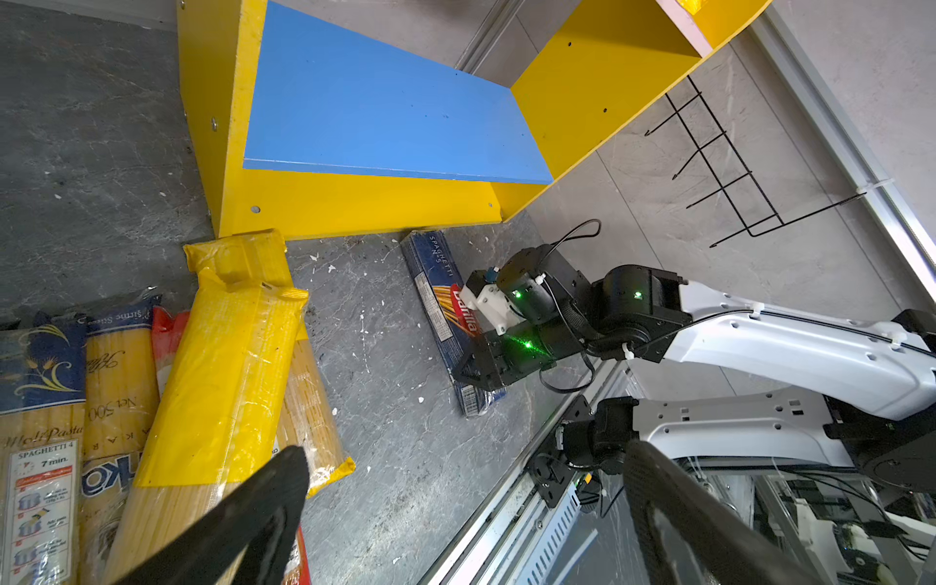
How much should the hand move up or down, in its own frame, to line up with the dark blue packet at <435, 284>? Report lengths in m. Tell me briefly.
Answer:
Go 0.135 metres down.
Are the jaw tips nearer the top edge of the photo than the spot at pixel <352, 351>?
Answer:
No.
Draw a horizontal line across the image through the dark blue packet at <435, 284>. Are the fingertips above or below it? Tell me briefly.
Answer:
In the image, the fingertips are below the dark blue packet at <435, 284>.
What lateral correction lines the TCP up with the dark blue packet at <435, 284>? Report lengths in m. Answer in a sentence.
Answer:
The off-center distance of the dark blue packet at <435, 284> from the gripper centerline is 0.042 metres left.
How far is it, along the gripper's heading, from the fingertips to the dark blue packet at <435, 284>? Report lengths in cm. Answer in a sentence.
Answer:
The dark blue packet at <435, 284> lies ahead of the gripper tips, along the gripper axis, by 36.2 centimetres.
